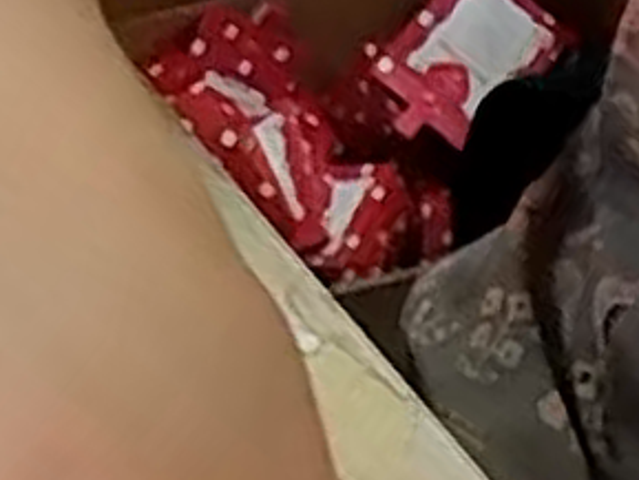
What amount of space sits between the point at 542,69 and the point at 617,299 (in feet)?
2.33

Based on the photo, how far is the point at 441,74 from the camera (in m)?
1.08

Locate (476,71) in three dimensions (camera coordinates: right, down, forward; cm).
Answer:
(11.7, -12.6, 108.0)

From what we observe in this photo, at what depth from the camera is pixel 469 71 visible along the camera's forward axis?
3.539 ft

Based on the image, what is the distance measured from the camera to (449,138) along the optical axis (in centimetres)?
108.5

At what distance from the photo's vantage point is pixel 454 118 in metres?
1.08

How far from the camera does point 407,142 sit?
3.529ft

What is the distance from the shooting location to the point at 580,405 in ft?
1.37

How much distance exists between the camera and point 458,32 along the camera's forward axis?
1.08m

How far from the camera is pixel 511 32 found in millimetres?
1083

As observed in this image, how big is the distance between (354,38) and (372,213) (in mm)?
150

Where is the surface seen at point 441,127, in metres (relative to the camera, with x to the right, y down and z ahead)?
(0.091, -0.085, 1.082)

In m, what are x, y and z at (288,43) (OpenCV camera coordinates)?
(-0.023, -0.150, 1.123)

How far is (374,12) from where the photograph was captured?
1134mm
